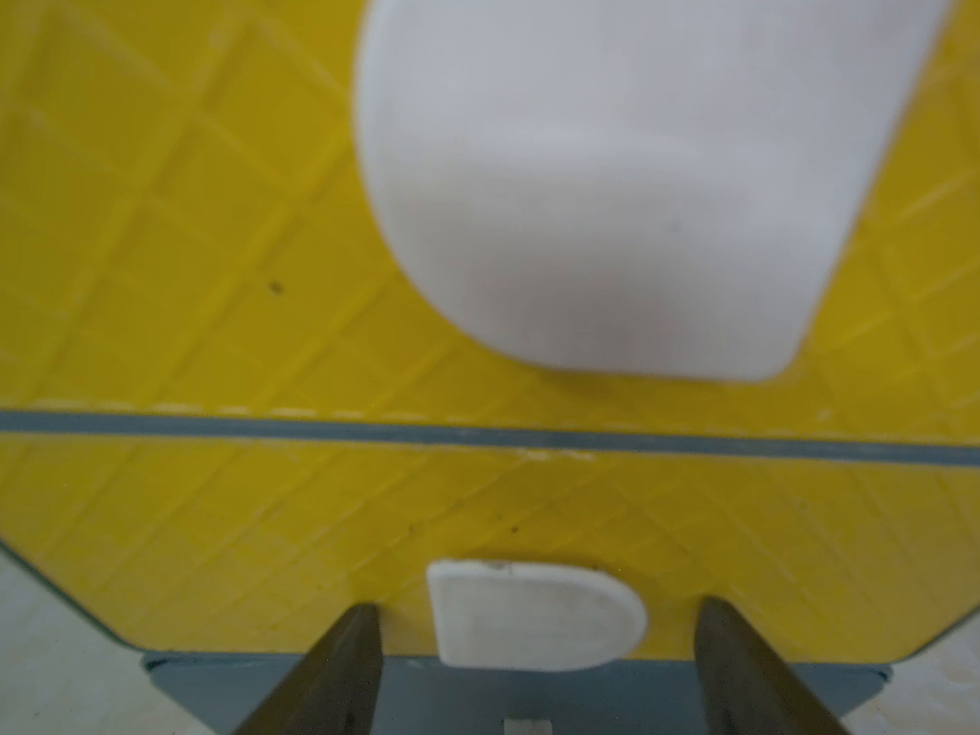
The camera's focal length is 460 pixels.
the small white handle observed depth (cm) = 8.9
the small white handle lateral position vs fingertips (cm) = 0.2 left
